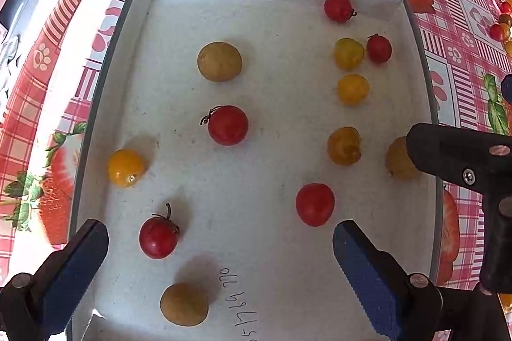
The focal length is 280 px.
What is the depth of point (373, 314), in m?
0.06
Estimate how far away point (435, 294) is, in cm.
5.1
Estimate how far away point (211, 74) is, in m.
0.16
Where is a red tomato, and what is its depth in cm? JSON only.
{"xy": [315, 199], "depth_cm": 13.9}
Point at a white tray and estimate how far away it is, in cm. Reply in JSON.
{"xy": [245, 244], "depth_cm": 15.3}
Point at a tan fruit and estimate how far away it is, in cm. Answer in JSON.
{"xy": [218, 60], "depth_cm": 16.1}
